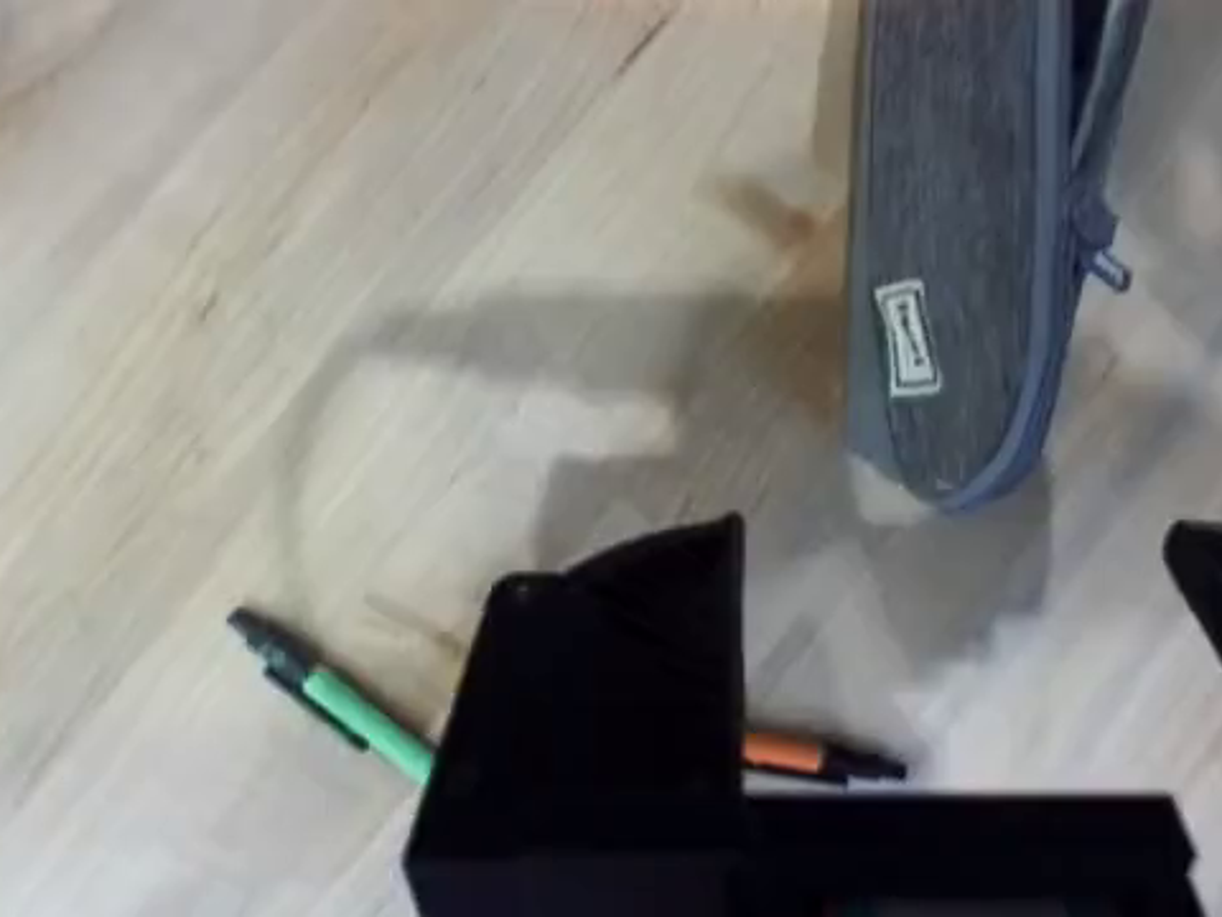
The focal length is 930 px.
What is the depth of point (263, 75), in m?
0.31
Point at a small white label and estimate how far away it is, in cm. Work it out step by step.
Position in the image: (899, 296)
Edge pixels: (899, 281), (917, 397)
Size in the image = √((917 − 899)² + (397 − 281)²) = 117 px
True size ≈ 3.8 cm
Depth = focal length × true size / size in the image = 930 × 3.8 / 117 = 30.2 cm
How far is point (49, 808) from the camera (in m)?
0.31
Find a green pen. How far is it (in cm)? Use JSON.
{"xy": [294, 671], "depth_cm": 31.2}
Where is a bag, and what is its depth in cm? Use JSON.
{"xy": [991, 75], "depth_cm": 26.3}
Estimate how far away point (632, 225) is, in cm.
33.2
